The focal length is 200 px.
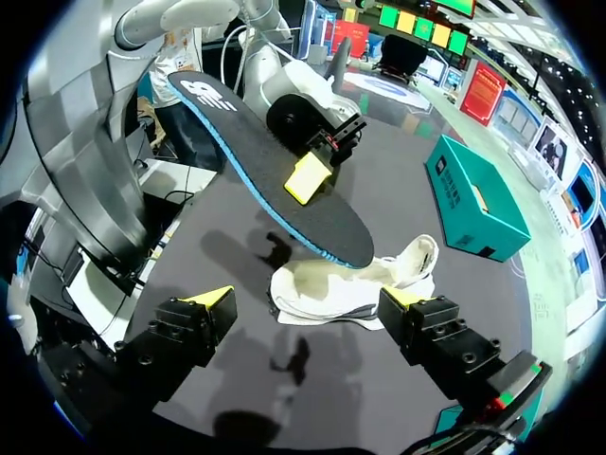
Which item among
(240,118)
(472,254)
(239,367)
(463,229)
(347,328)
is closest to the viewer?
(240,118)

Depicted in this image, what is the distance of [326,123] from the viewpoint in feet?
0.71

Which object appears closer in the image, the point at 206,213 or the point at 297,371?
the point at 297,371

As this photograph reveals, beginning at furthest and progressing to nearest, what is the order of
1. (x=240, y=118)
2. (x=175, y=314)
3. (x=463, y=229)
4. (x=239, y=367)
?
(x=463, y=229), (x=239, y=367), (x=240, y=118), (x=175, y=314)

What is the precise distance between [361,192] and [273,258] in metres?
0.28

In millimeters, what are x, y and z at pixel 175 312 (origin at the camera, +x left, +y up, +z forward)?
(54, -39, 62)

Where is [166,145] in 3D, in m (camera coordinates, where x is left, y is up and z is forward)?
(1.421, 0.729, 1.564)

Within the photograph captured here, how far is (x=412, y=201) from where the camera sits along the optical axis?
50.2 centimetres

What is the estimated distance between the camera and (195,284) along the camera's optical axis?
30.1 cm

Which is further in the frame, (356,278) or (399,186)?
(399,186)

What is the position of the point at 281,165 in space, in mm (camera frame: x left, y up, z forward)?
(21, 43, 160)

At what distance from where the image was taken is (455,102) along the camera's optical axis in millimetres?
4696

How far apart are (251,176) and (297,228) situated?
0.153 feet

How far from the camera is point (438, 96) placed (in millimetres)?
4929

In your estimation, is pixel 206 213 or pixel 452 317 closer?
pixel 452 317

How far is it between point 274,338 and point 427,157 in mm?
801

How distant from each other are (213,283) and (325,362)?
0.23 metres

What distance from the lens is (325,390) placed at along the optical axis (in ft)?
0.73

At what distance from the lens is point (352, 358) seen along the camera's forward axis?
0.848ft

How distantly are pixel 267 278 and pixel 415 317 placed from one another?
290 millimetres

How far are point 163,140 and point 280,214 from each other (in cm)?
198.2

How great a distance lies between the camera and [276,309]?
29.9 centimetres

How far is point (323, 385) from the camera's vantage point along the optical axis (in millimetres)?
228
